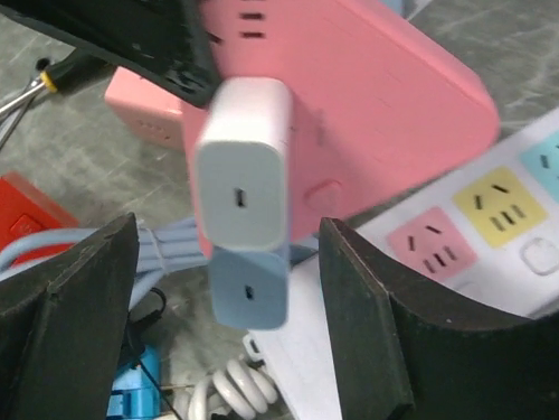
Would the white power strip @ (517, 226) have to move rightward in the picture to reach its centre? no
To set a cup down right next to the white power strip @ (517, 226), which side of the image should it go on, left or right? right
